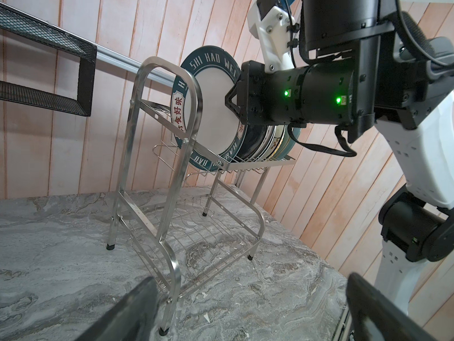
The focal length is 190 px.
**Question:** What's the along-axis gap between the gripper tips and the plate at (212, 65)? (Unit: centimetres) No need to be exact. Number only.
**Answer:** 34

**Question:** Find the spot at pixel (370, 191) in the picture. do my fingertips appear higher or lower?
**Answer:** lower

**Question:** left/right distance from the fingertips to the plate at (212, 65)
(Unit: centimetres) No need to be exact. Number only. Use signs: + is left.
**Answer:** 7

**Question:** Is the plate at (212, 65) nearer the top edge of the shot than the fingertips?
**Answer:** yes

